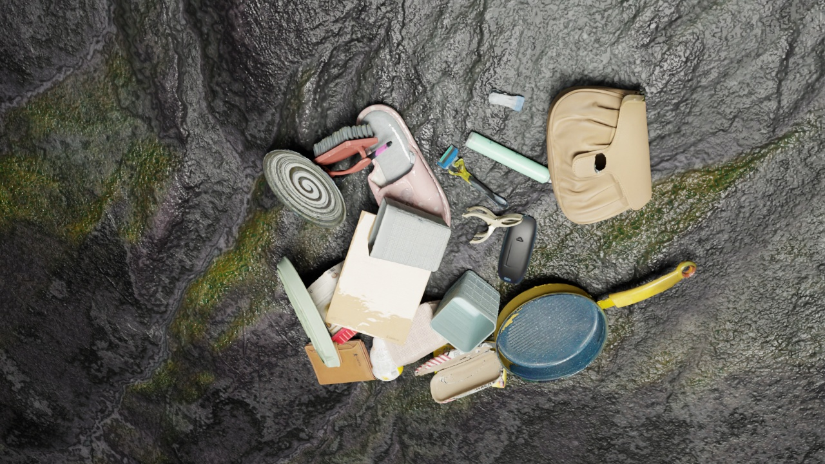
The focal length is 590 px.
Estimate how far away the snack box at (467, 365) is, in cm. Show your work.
Opposite edges: (430, 383), (504, 369)
Real size parallel to the image plane ~ 14.7 cm
Size in pixels = sqrt((504 - 430)**2 + (383 - 369)**2) = 75 px
Depth = focal length * real size / size in pixels = 590 * 14.7 / 75 = 115.6 cm
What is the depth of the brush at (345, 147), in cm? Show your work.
Opposite edges: (314, 161), (372, 128)
Real size parallel to the image plane ~ 11.2 cm
Size in pixels = sqrt((372 - 314)**2 + (161 - 128)**2) = 67 px
Depth = focal length * real size / size in pixels = 590 * 11.2 / 67 = 98.6 cm
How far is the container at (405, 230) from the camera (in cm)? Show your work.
Opposite edges: (373, 225), (445, 250)
Real size parallel to the image plane ~ 12.5 cm
Size in pixels = sqrt((445 - 373)**2 + (250 - 225)**2) = 76 px
Depth = focal length * real size / size in pixels = 590 * 12.5 / 76 = 97.0 cm
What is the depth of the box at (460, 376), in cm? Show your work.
Opposite edges: (415, 375), (497, 352)
Real size parallel to the image plane ~ 15.6 cm
Size in pixels = sqrt((497 - 415)**2 + (375 - 352)**2) = 85 px
Depth = focal length * real size / size in pixels = 590 * 15.6 / 85 = 108.3 cm
